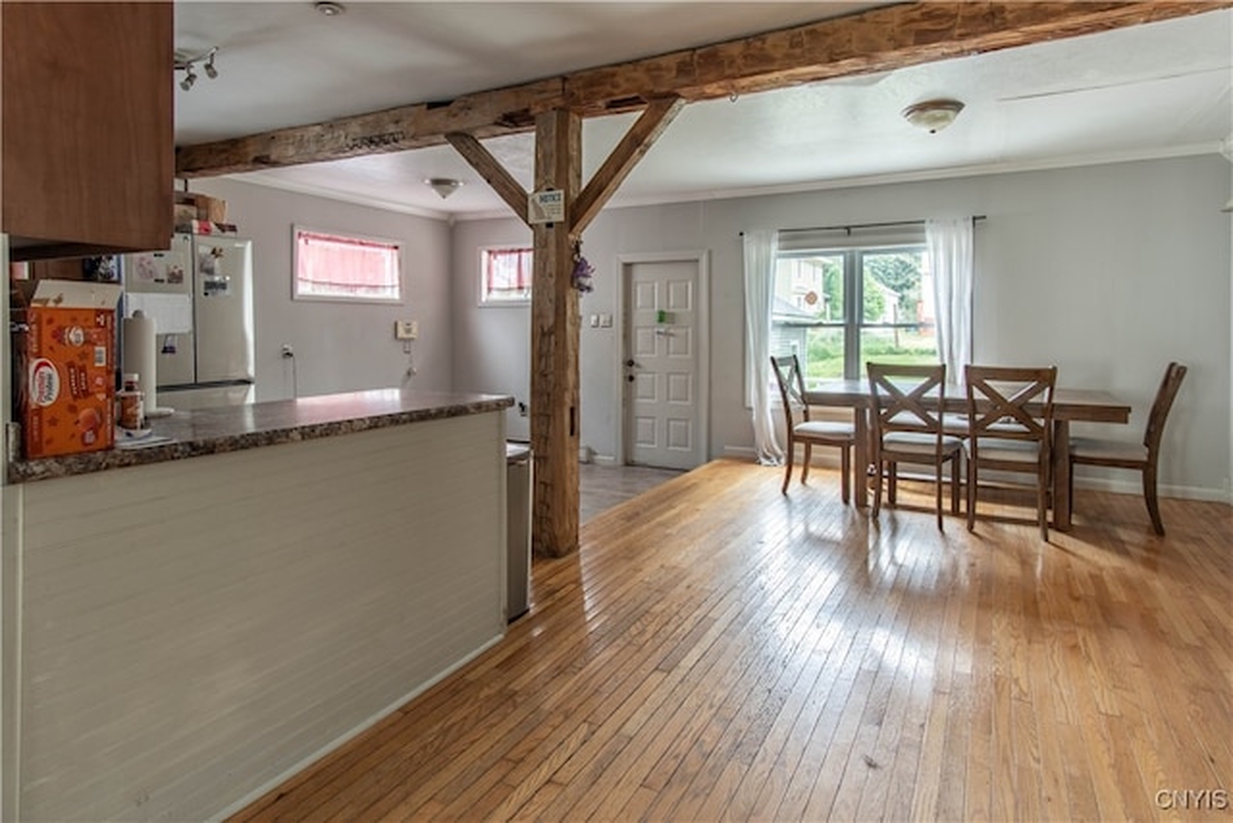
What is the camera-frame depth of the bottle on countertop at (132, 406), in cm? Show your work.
Opposite edges: (129, 374), (131, 431)
Physical span across the line of sight ≈ 12.8 cm
Span in pixels = sqrt((131 - 129)^2 + (431 - 374)^2) = 57 px
Focal length ≈ 720 px
Distance = focal length * physical span / span in pixels = 720 * 12.8 / 57 = 161.7 cm
